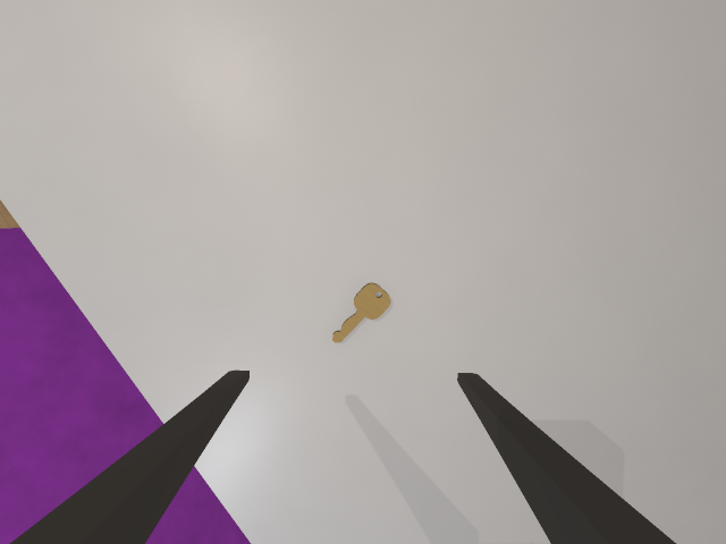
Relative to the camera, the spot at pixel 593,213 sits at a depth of 0.167 m.
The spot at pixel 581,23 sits 0.148 m from the camera.
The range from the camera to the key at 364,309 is 0.170 m.
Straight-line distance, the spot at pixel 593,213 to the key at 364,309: 0.152 m.
